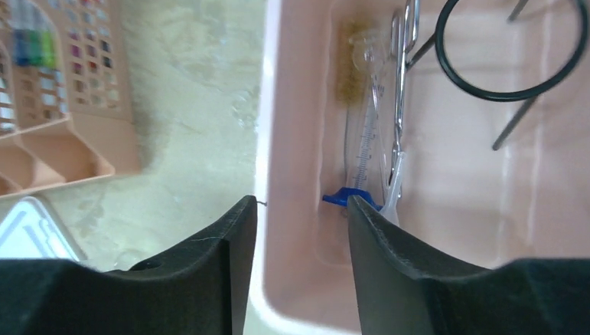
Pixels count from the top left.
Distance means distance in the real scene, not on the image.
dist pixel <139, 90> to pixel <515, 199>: 44.5 cm
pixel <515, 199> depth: 28.9 cm
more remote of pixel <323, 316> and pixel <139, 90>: Pixel <139, 90>
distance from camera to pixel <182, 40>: 41.6 cm
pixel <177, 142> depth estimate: 41.9 cm
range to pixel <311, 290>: 25.8 cm
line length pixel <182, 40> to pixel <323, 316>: 35.9 cm
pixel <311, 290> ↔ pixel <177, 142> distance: 25.9 cm
